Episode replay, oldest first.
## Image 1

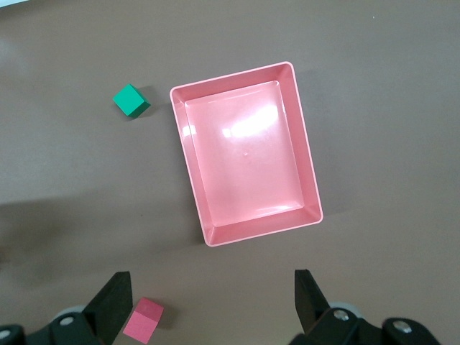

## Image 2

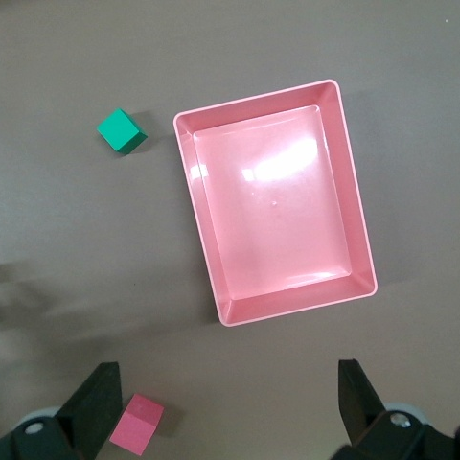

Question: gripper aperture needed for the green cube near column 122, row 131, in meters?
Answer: 0.064

